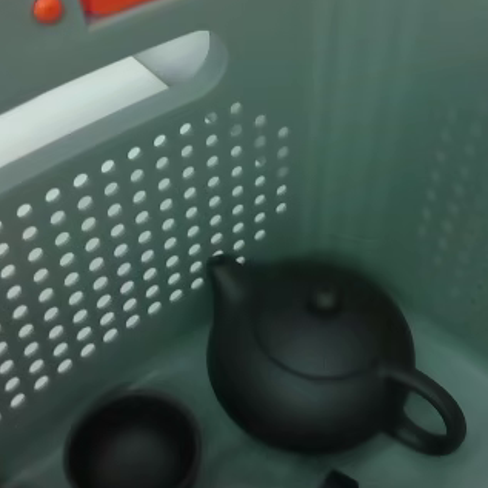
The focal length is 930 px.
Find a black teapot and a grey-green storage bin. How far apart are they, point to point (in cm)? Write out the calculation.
Black teapot: pixel (311, 360), depth ≈ 34.1 cm
Grey-green storage bin: pixel (445, 99), depth ≈ 33.0 cm
Difference in the image plane ≈ 10.6 cm
Depth difference = 34.1 − 33.0 = 1.1 cm
Distance = √(difference in the image plane² + depth difference²) = √(10.6² + 1.1²) = 10.7 cm
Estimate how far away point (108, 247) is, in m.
0.330
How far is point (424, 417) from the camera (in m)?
0.381
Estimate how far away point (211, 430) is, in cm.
37.3
